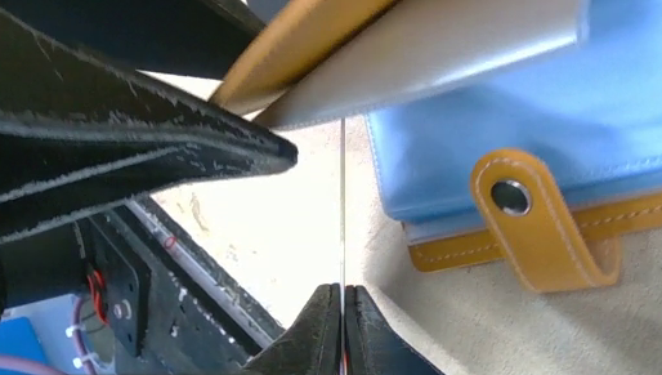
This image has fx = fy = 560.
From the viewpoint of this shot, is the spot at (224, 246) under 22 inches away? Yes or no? yes
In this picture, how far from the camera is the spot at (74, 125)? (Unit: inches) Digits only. 3.5
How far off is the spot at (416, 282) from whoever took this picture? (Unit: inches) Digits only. 7.4
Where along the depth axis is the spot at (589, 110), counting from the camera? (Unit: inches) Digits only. 4.7
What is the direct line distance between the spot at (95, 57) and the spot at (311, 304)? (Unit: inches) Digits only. 2.6
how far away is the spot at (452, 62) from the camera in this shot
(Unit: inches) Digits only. 3.5
